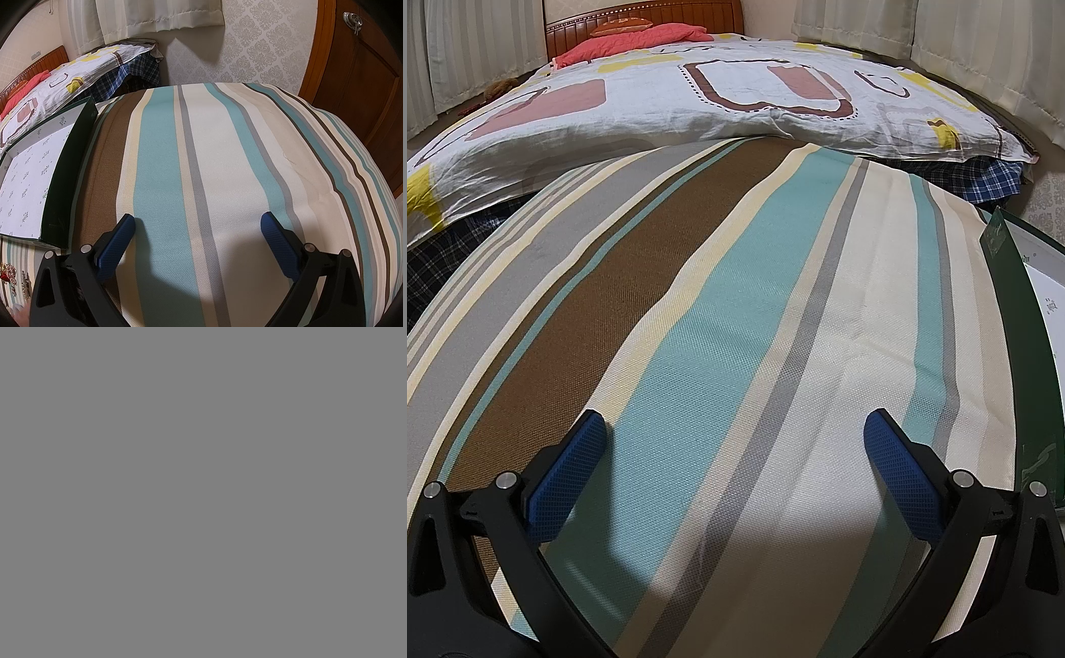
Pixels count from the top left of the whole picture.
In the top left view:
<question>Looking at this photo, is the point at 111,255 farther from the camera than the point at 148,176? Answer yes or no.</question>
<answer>no</answer>
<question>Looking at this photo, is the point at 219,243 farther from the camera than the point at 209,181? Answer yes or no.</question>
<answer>no</answer>
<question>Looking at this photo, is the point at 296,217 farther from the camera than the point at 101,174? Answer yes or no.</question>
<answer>no</answer>
